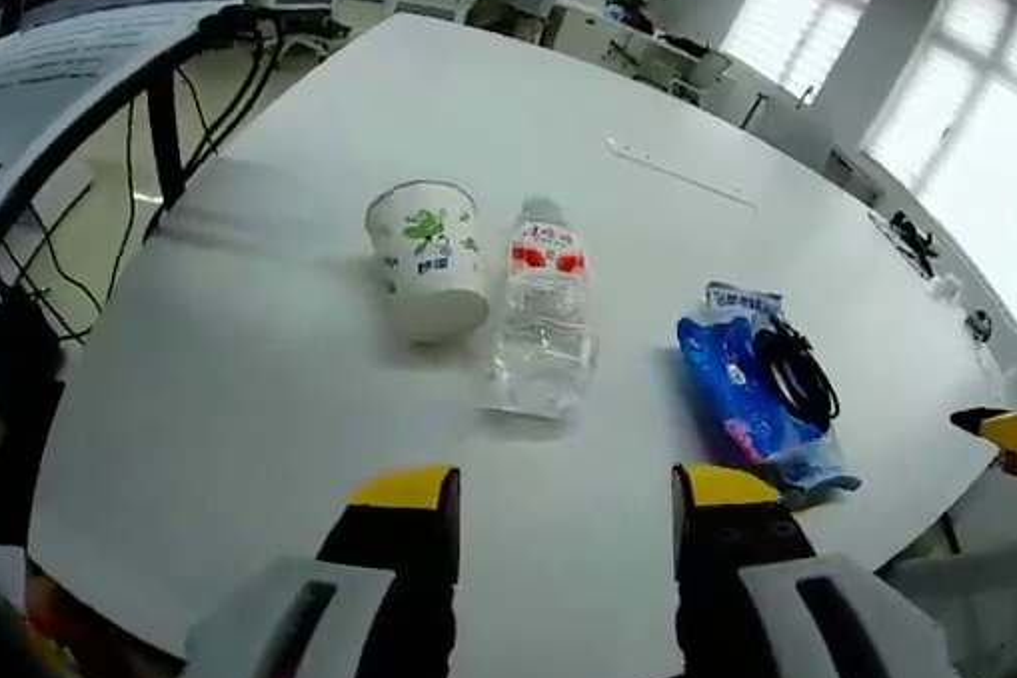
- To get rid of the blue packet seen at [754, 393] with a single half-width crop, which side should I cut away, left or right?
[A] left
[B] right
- [B] right
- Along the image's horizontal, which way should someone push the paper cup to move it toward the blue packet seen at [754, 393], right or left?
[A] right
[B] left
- [A] right
